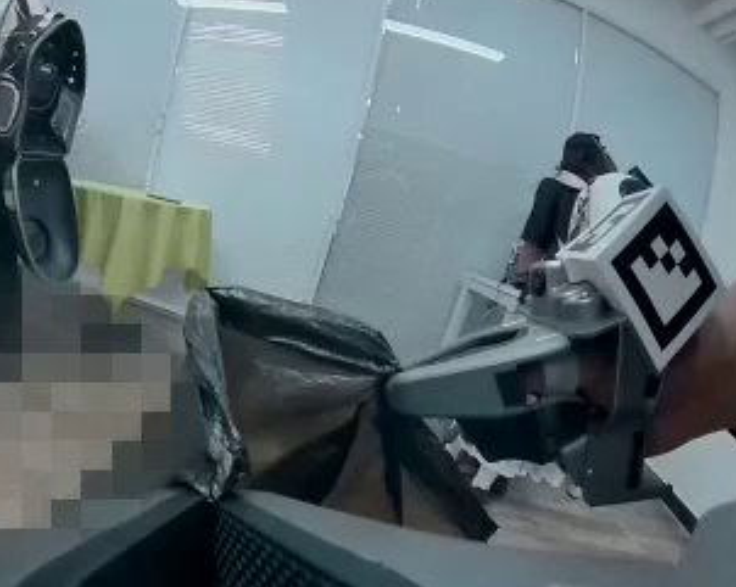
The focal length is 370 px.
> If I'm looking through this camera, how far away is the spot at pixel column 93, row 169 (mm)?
About 1805 mm.
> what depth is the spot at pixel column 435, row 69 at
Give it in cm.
About 196 cm.
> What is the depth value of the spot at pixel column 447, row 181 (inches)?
About 81 in.
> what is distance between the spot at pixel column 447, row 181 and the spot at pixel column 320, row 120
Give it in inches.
About 29 in.
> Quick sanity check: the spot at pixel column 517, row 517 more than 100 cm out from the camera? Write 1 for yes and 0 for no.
1
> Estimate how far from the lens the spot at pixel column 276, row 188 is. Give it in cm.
About 198 cm.
